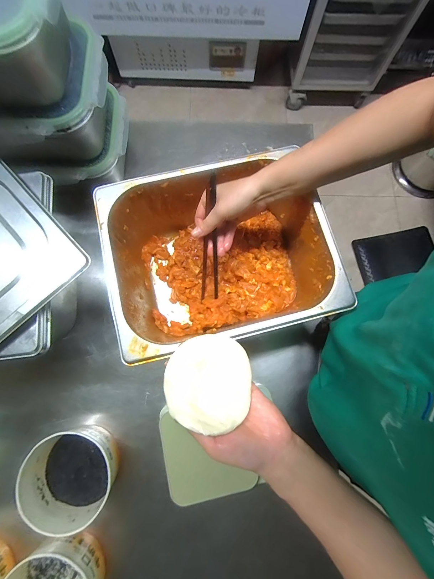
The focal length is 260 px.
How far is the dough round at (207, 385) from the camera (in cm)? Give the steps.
Edges: (207, 334), (207, 435)
Actual size ~ 11.9 cm
Size in the image = 435 - 334 = 101 px
Distance = focal length * actual size / size in the image = 260 * 11.9 / 101 = 30.6 cm
